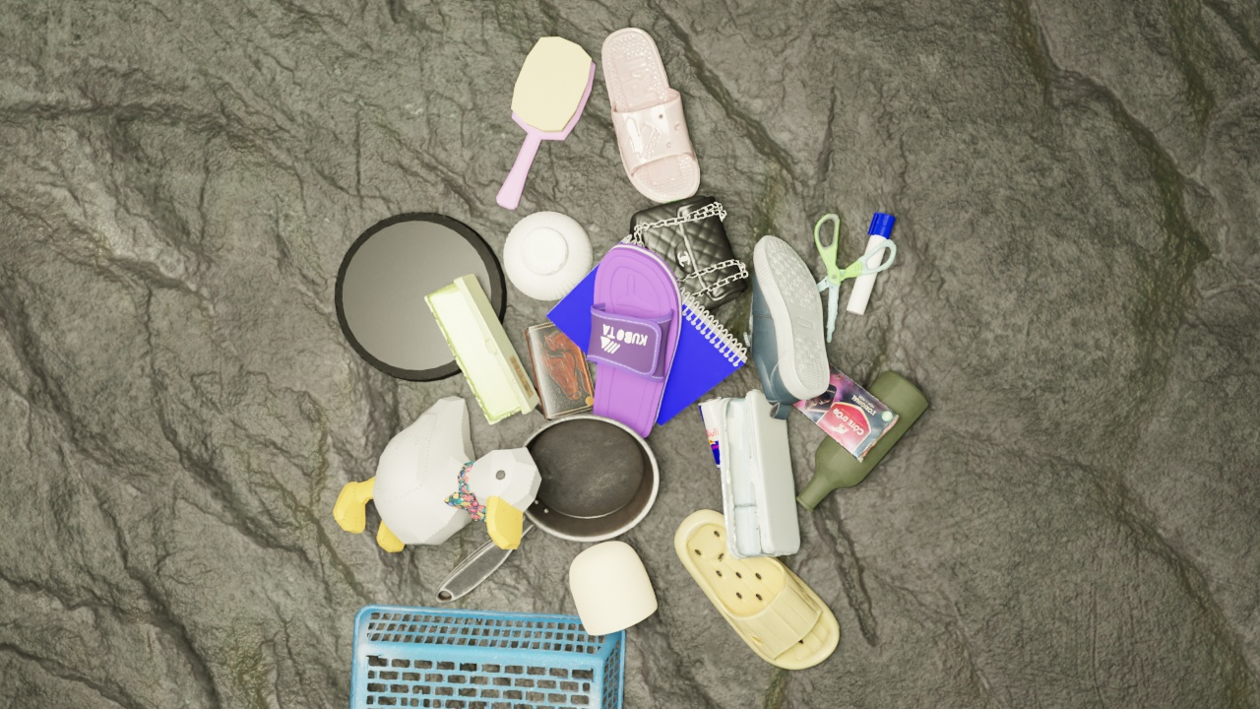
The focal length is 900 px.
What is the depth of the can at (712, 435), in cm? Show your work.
Edges: (719, 397), (716, 465)
True size across the view ≈ 9.0 cm
Size in pixels = √((719 − 716)² + (465 − 397)²) = 68 px
Depth = focal length × true size / size in pixels = 900 × 9.0 / 68 = 119.1 cm
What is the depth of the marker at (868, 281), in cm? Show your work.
Edges: (885, 212), (856, 314)
True size across the view ≈ 13.8 cm
Size in pixels = √((885 − 856)² + (314 − 212)²) = 106 px
Depth = focal length × true size / size in pixels = 900 × 13.8 / 106 = 117.2 cm
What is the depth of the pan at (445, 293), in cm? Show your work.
Edges: (356, 238), (535, 406)
True size across the view ≈ 32.2 cm
Size in pixels = √((535 − 356)² + (406 − 238)²) = 245 px
Depth = focal length × true size / size in pixels = 900 × 32.2 / 245 = 118.3 cm
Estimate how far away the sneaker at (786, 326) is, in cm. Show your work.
Edges: (765, 236), (786, 416)
True size across the view ≈ 23.2 cm
Size in pixels = √((786 − 765)² + (416 − 236)²) = 181 px
Depth = focal length × true size / size in pixels = 900 × 23.2 / 181 = 115.4 cm
